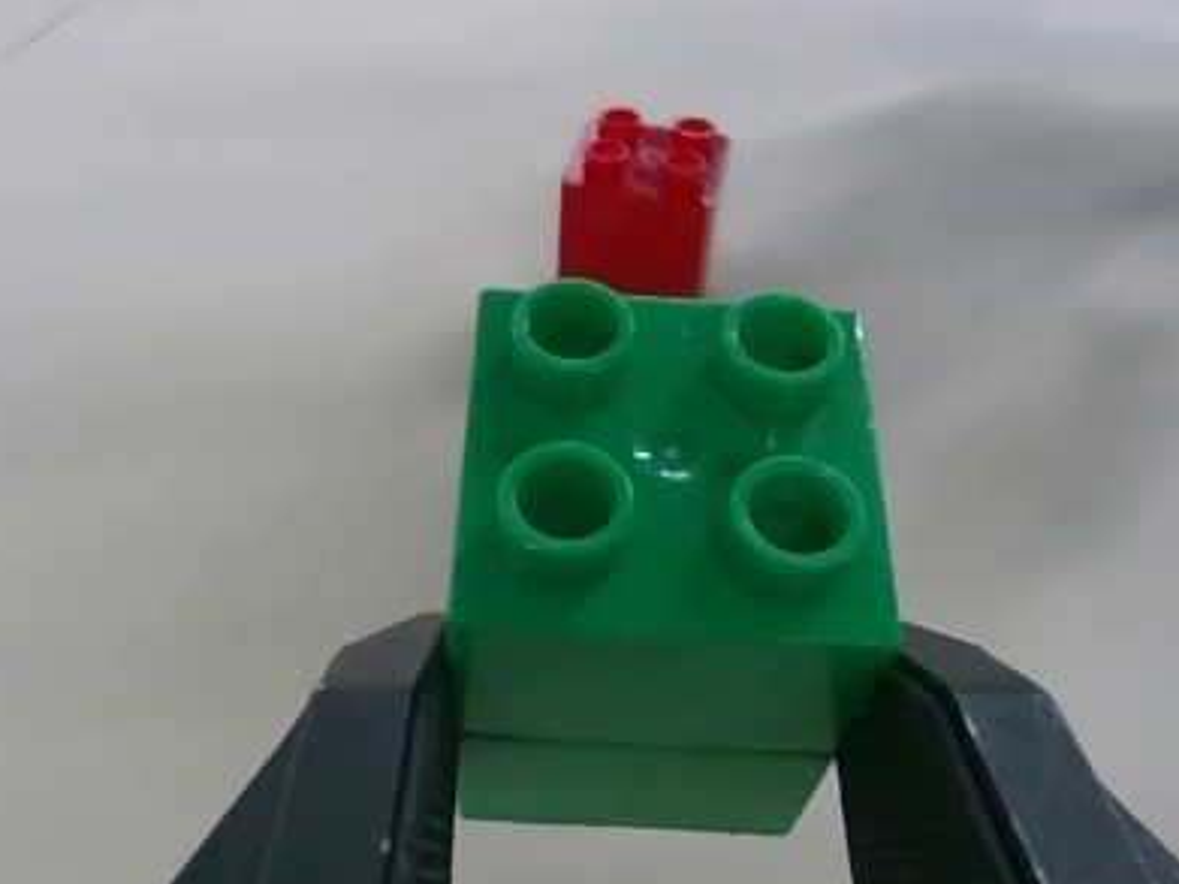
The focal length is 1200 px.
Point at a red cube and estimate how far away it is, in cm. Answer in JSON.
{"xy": [643, 182], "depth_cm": 26.6}
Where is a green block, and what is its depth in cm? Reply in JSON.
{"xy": [670, 544], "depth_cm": 8.9}
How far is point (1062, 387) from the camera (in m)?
0.272
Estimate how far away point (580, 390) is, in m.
0.094
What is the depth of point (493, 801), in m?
0.108
